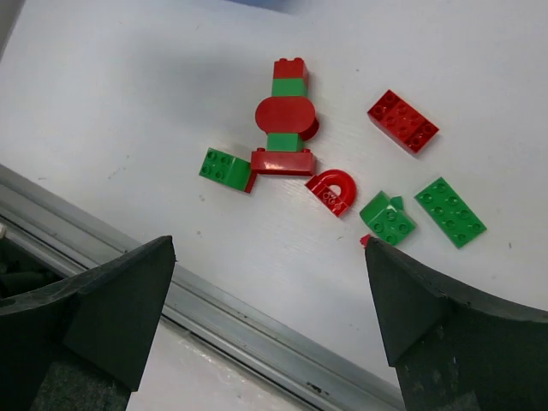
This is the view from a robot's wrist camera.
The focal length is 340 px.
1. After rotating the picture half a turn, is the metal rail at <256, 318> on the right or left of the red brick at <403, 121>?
right
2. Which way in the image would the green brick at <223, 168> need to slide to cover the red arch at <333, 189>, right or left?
right
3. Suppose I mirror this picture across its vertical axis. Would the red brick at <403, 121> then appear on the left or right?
left
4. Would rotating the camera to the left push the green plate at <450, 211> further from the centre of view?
yes
